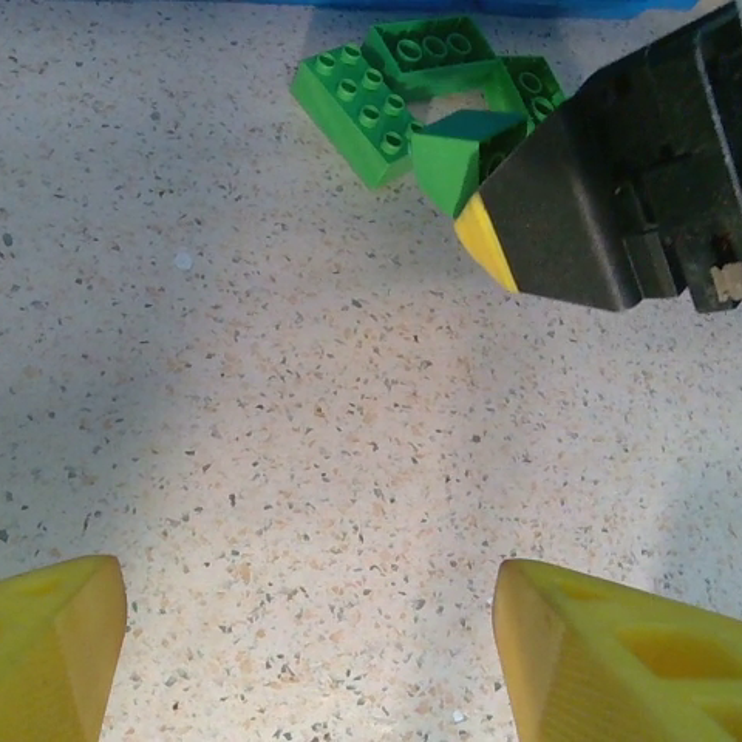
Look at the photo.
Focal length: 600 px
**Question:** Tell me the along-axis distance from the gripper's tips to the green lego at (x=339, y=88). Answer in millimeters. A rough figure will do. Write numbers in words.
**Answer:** two hundred twenty-four millimetres

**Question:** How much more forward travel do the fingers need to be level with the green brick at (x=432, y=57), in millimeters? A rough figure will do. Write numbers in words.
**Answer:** two hundred sixty-three millimetres

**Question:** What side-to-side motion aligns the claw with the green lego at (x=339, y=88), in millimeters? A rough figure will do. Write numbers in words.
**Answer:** right by twelve millimetres

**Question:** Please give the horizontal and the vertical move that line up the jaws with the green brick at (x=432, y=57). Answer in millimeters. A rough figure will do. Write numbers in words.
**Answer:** right by fifty-eight millimetres / up by seventy-six millimetres

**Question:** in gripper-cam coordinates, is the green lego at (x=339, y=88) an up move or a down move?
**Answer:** up

